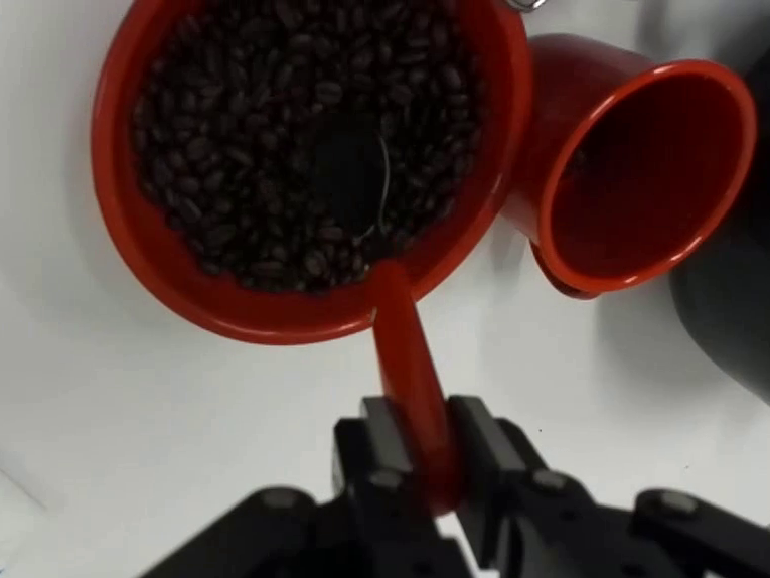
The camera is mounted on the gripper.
The real-world distance between the cup near [647, 181] and the bowl near [110, 166] is approximately 22 cm.
The cup has a width of 9 cm.
Checking the spoon against the cup, the one with less depth is the spoon.
